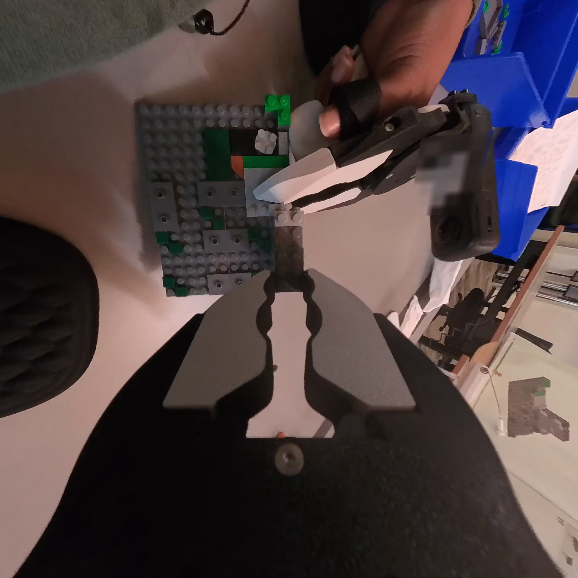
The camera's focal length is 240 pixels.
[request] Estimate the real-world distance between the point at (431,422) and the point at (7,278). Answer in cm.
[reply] 20.8
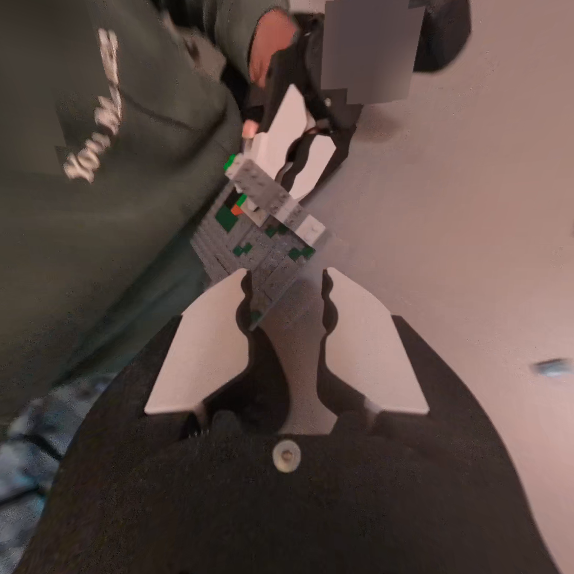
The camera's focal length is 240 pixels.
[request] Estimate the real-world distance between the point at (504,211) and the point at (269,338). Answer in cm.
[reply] 23.2
